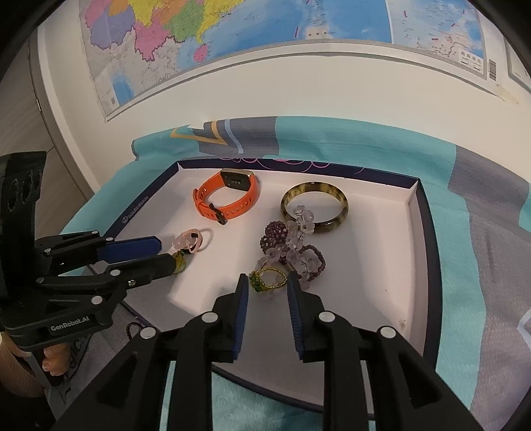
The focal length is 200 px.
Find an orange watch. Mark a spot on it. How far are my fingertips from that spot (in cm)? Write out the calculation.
Where the fingertips would meet: at (268, 285), depth ≈ 12.9 cm
Orange watch: at (233, 178), depth ≈ 21.7 cm
Forward = object depth - fingertip depth = 21.7 - 12.9 = 8.8 cm
Right of the fingertips ≈ -3.8 cm
Down from the fingertips ≈ -9.2 cm
Distance = √(forward² + right² + down²) = √(8.8² + (-3.8)² + (-9.2)²) = 13.3 cm
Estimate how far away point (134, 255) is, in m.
0.15
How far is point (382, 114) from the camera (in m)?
0.20
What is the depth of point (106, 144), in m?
0.57
